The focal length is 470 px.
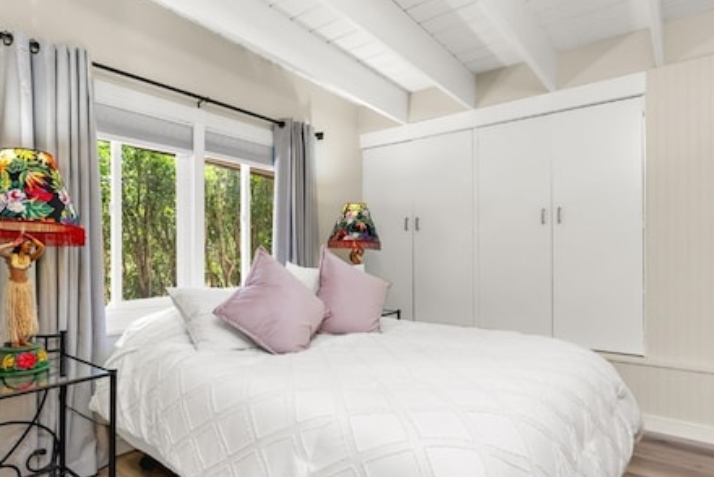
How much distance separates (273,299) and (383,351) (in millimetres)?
550

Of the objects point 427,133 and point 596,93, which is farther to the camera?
point 427,133

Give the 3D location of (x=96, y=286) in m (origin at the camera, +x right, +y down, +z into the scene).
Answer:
(-1.25, 0.23, 2.16)

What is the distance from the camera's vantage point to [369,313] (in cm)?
253

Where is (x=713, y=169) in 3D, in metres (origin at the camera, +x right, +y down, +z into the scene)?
(2.01, -0.39, 2.89)

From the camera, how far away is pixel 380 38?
2602mm

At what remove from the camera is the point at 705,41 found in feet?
9.75

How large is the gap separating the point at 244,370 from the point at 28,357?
75cm

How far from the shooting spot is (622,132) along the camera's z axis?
3.13 meters

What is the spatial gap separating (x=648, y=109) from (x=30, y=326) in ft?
11.4

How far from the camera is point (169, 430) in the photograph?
1.74 metres

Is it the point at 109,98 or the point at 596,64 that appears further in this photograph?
the point at 596,64

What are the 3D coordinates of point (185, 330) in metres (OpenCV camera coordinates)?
(-0.81, 0.43, 2.15)

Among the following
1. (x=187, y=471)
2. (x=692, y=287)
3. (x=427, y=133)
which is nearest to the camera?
(x=187, y=471)

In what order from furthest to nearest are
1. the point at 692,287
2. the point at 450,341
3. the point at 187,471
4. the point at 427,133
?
the point at 427,133 → the point at 692,287 → the point at 450,341 → the point at 187,471

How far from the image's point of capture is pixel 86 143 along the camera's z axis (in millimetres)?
2134

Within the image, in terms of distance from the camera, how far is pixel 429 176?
386 centimetres

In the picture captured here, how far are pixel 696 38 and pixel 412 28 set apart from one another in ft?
5.45

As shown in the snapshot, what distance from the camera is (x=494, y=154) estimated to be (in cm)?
357

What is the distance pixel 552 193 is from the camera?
3331 mm

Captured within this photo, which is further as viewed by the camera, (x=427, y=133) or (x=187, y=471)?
(x=427, y=133)

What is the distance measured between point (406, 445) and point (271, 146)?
8.24ft

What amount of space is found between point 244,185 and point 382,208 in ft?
4.40
